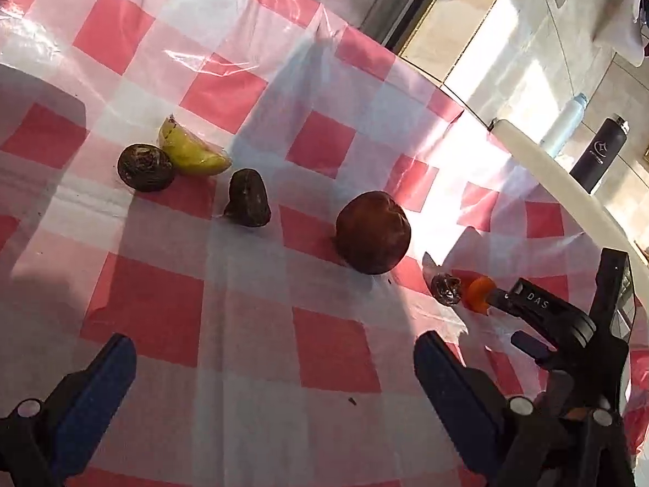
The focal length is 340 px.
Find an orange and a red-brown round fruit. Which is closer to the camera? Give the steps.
Orange: at (480, 293), depth ≈ 32.4 cm
Red-brown round fruit: at (373, 232), depth ≈ 25.0 cm
Comparison: 25.0 < 32.4
Closer: red-brown round fruit
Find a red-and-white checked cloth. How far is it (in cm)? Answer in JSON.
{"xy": [222, 319], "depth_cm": 17.6}
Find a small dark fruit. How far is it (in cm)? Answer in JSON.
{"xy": [447, 289], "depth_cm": 30.0}
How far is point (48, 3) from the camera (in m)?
0.172
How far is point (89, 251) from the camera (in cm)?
16.3
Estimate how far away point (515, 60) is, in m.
0.439
